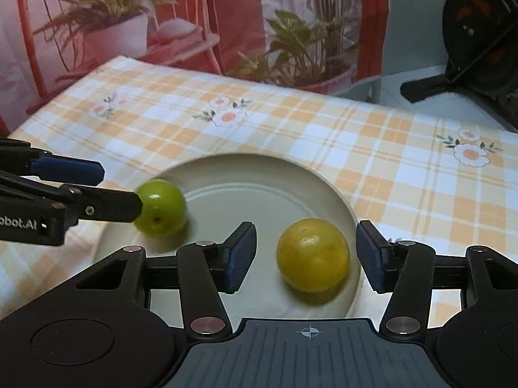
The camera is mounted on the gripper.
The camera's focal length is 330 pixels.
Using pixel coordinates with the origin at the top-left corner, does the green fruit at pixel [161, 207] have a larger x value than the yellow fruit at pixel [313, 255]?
No.
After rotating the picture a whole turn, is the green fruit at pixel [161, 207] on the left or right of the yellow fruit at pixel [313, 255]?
Left.
